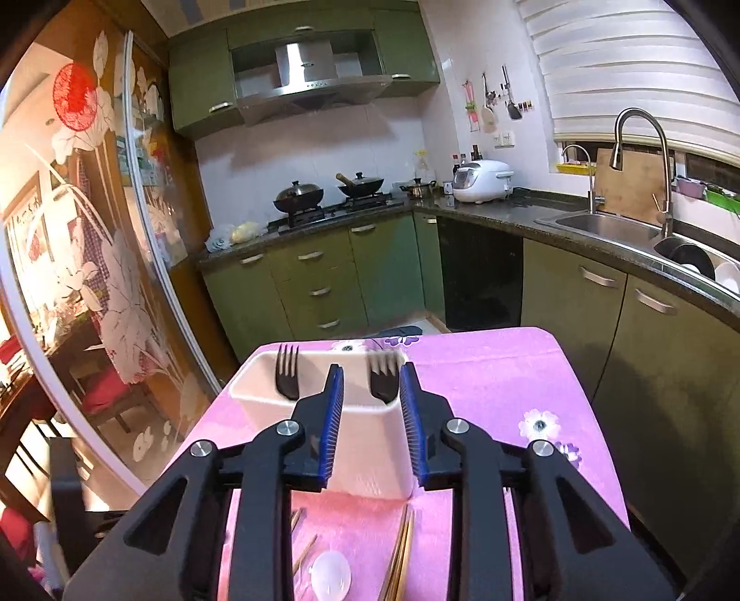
- Would the surface at (347, 356) be farther from the viewpoint than the sink near (596, 222)?
- no
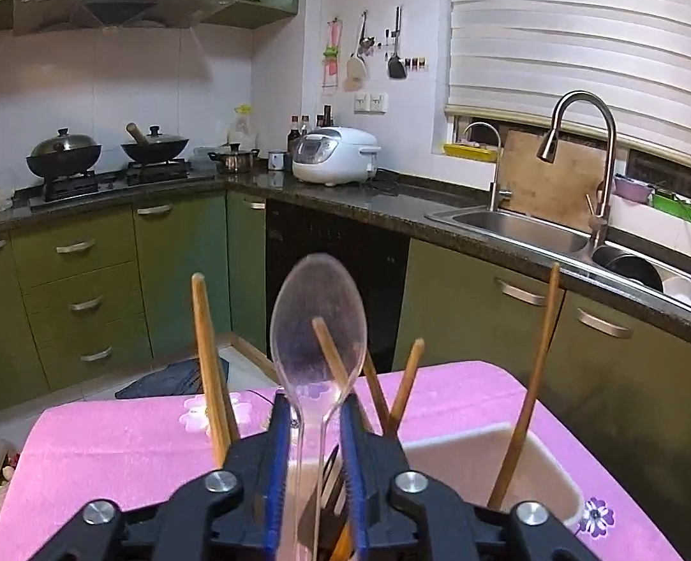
- Would the surface at (238, 165) be farther from the viewpoint than the rice cooker near (332, 155)?
- yes
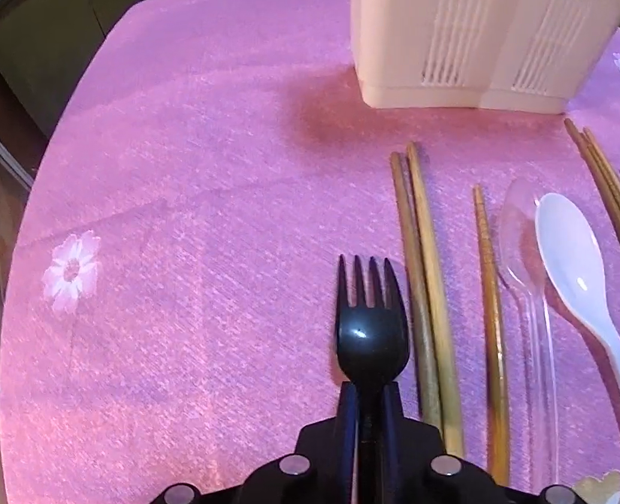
- Would the white utensil holder near (490, 14) be farther from the viewpoint than the surface at (477, 50)?
- no
